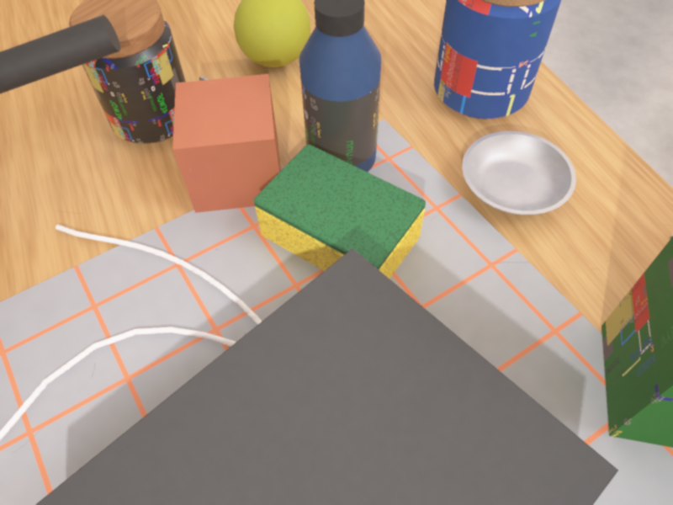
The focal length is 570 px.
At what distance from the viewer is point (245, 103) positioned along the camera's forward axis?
1.251ft

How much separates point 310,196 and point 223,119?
0.077 meters

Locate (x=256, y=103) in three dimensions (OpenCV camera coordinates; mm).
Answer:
(-54, -99, 381)

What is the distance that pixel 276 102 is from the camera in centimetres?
47.8

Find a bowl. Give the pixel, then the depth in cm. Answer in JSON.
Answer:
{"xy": [518, 172], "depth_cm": 42.2}

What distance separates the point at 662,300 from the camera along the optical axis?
0.906 feet

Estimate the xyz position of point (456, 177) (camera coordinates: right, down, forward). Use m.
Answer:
(0.090, -0.056, 0.428)

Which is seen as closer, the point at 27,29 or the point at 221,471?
the point at 221,471

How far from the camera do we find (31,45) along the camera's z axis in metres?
0.336

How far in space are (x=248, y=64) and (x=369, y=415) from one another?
1.176 ft

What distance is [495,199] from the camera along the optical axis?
408 millimetres

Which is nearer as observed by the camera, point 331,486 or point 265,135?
point 331,486

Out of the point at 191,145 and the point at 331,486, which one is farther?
the point at 191,145

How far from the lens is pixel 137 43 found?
1.251 feet

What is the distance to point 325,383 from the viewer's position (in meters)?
0.267

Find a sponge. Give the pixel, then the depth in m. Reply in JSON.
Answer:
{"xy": [338, 212], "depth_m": 0.359}

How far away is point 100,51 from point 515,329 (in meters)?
0.303

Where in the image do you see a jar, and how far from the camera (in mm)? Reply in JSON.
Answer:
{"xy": [135, 70], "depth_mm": 392}

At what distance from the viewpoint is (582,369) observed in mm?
339

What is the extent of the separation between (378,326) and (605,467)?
0.380 feet
